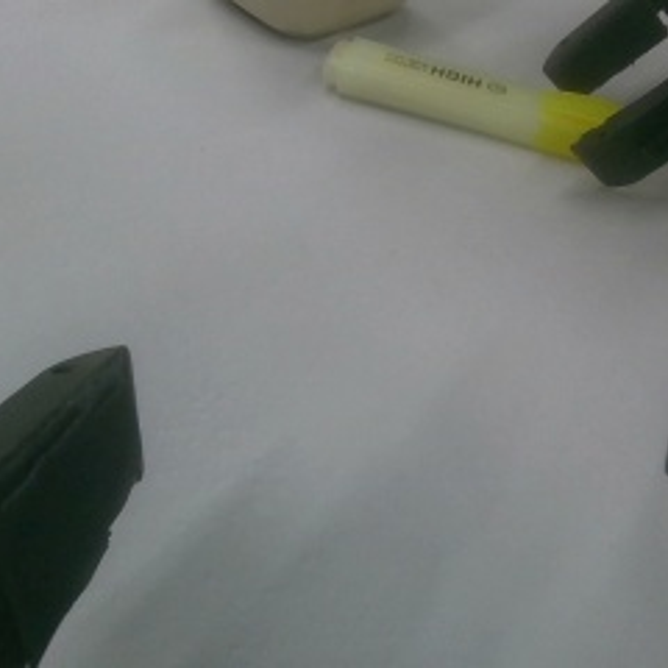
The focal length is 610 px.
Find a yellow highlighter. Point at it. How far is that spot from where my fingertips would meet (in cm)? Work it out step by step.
Where the fingertips would meet: at (397, 374), depth ≈ 11.4 cm
Yellow highlighter: at (538, 118), depth ≈ 21.4 cm
Forward = object depth − fingertip depth = 21.4 − 11.4 = 10.0 cm
Right of the fingertips ≈ 5.9 cm
Down from the fingertips ≈ -8.4 cm
Total distance = √(forward² + right² + down²) = √(10.0² + 5.9² + (-8.4)²) = 14.3 cm
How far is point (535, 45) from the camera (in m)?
0.272
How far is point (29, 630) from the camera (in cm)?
6.3
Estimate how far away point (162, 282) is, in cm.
16.6
